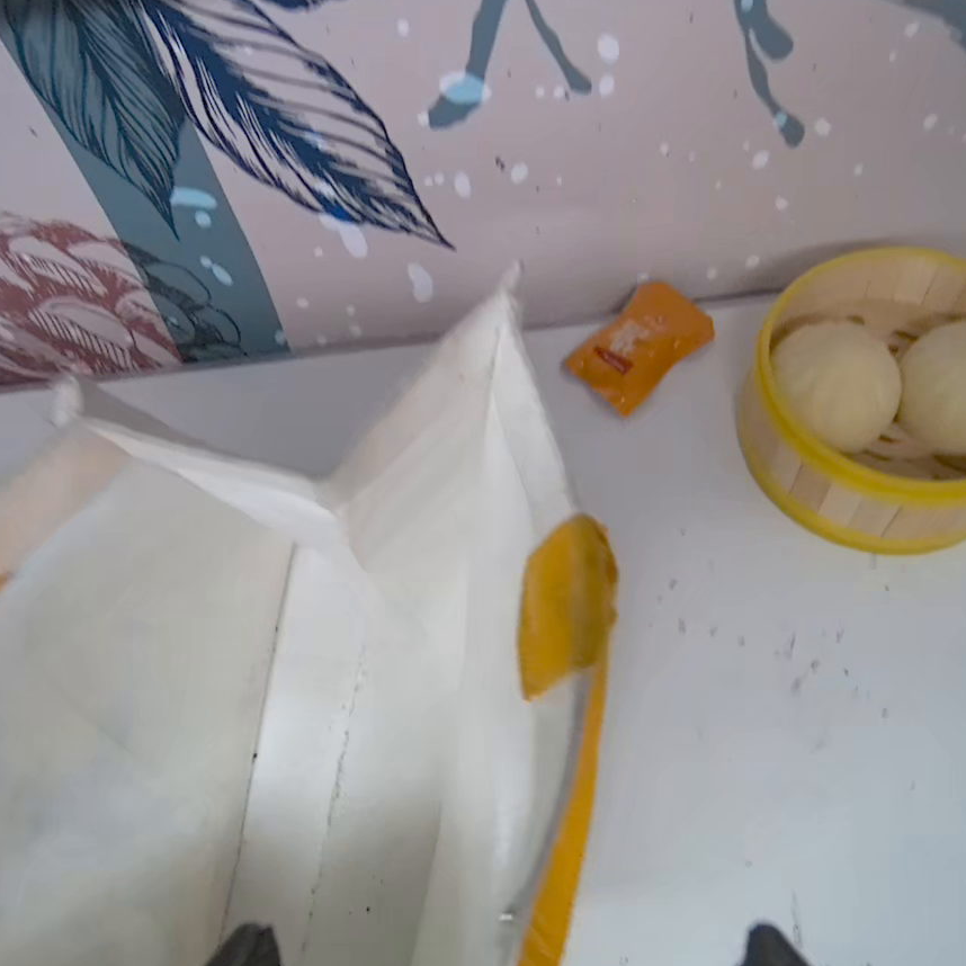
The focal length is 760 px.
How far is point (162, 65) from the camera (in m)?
0.450
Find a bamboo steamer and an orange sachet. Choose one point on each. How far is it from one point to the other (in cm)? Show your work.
Bamboo steamer: pixel (911, 517), depth ~ 41.0 cm
Orange sachet: pixel (633, 347), depth ~ 51.6 cm
Offset in the image plane ~ 17.1 cm
Depth offset = 51.6 - 41.0 = 10.6 cm
Distance = sqrt(offset in the image plane**2 + depth offset**2) = sqrt(17.1**2 + 10.6**2) = 20.1 cm
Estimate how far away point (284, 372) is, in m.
0.563
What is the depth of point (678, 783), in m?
0.399
